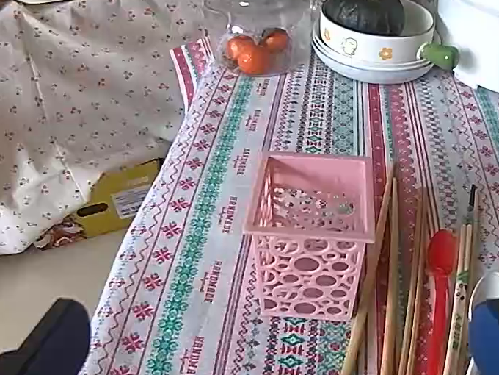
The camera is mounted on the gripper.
Input: The pink basket: how long? Reply in plain English.
Output: 116mm end to end.
Input: How far back from the lens is the red spoon? Reply in plain English.
Output: That's 358mm.
Input: Estimate how far from the lens the wooden chopstick at x=365, y=308 is. Reply in plain English.
Output: Roughly 320mm.
Input: Width of the pink basket please. Reply in plain English.
Output: 73mm or so.
